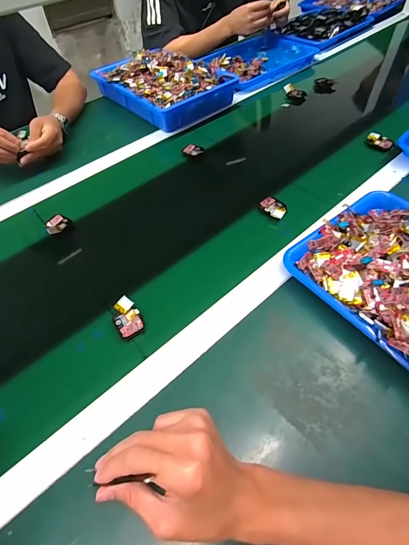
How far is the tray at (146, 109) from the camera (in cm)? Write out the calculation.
Edge pixels: (91, 76), (234, 92)
True size ≈ 39.4 cm
Size in pixels = √((234 - 91)² + (92 - 76)²) = 144 px
Focal length ≈ 310 px
Distance = focal length · true size / size in pixels = 310 · 39.4 / 144 = 84.8 cm
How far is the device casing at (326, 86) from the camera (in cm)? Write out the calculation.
Edge pixels: (313, 85), (335, 85)
True size ≈ 6.1 cm
Size in pixels = 335 - 313 = 22 px
Distance = focal length · true size / size in pixels = 310 · 6.1 / 22 = 86.0 cm
